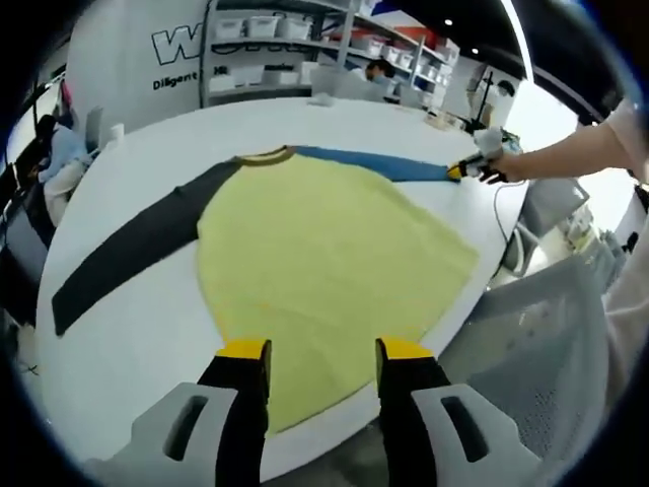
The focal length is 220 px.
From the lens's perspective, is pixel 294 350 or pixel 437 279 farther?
pixel 437 279

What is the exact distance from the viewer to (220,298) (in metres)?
0.192

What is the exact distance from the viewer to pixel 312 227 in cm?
28.0

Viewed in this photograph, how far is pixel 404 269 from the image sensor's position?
0.839 feet

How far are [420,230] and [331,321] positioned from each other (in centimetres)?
20.3

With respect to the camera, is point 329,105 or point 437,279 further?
point 329,105

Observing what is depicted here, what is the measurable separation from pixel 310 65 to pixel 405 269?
8.287 feet

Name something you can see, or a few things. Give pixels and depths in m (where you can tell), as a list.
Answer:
- grey chair (553, 335)
- white table (122, 335)
- blue sleeve (375, 162): 0.453 m

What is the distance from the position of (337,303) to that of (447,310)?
0.136 m

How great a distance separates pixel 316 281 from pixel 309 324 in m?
0.049

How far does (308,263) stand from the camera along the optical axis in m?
0.241

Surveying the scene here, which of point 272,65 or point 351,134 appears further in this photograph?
point 272,65

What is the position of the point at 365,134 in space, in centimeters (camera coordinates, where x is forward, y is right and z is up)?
(61.3, 11.7, 34.3)

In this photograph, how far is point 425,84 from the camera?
304.9 cm

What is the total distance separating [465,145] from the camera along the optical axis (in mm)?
908

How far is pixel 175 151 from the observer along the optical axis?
0.408 m

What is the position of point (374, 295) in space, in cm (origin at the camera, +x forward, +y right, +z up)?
(22.5, 5.0, -5.7)

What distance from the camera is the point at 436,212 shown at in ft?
1.182
